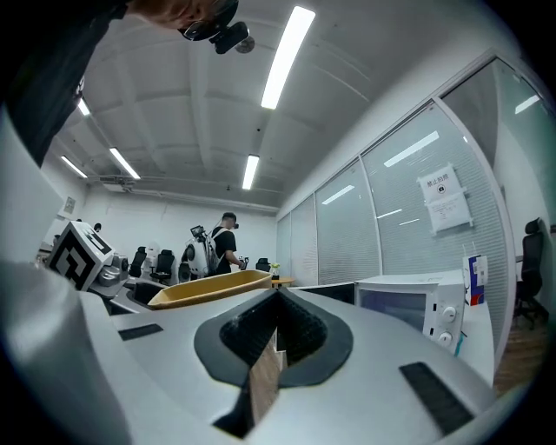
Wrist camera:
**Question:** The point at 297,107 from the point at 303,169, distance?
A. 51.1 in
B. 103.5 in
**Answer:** A

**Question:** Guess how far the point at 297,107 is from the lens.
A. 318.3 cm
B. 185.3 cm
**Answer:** B

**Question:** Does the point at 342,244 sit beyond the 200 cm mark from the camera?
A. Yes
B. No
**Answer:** B

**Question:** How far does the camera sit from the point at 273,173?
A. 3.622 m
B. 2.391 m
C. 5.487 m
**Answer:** A

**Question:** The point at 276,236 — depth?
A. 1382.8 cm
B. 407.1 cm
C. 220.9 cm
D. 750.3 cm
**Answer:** B

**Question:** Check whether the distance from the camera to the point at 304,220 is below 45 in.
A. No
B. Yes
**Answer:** A

